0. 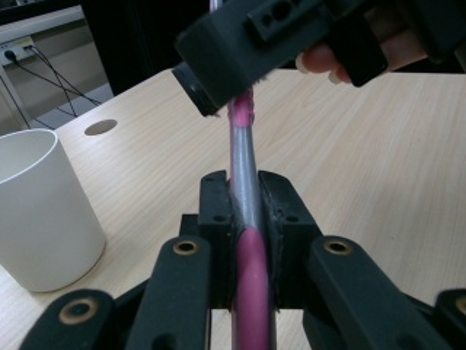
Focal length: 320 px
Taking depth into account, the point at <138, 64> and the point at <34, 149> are 103.2 centimeters apart.
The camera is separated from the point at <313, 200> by 26.0 centimeters.
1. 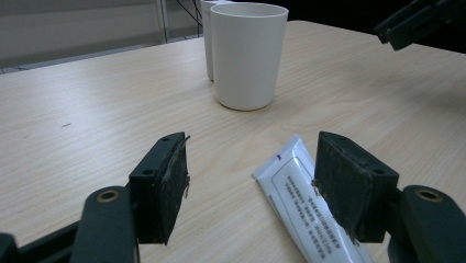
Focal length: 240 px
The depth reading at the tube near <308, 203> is 12.9 centimeters.
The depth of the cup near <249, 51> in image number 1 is 21.4 centimeters.
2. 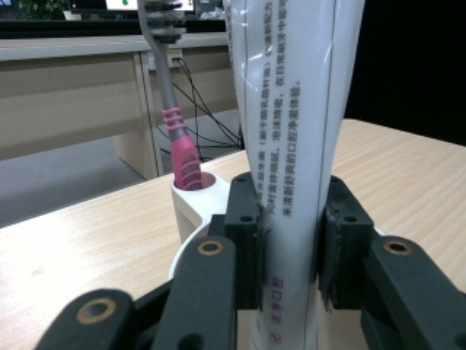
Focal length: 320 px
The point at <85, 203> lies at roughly 31.7 centimeters from the camera.
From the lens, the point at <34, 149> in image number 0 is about 22.2 centimeters away.
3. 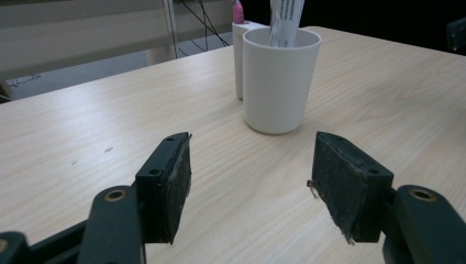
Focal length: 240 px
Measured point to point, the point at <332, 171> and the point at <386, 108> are 28.3 centimeters apart.
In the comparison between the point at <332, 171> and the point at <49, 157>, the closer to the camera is the point at <332, 171>.
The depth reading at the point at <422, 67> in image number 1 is 37.6 centimeters.
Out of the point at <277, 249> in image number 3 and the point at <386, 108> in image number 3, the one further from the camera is the point at <386, 108> in image number 3.
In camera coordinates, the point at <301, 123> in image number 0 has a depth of 37.0 centimeters.
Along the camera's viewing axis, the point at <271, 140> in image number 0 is 34.7 centimeters out.
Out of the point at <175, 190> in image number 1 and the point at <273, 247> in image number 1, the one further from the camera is the point at <273, 247> in image number 1.
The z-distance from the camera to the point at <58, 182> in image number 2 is 164.1 centimeters.
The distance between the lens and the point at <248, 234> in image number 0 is 8.0 centimeters.
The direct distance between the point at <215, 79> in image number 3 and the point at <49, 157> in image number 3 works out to 24.2 centimeters.
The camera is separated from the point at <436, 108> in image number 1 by 26.9 centimeters.
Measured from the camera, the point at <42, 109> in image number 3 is 30.8 centimeters away.
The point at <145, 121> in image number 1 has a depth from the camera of 23.8 centimeters.
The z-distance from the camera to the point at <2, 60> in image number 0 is 106.9 centimeters.
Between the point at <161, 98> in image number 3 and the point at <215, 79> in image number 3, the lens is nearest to the point at <161, 98> in image number 3.
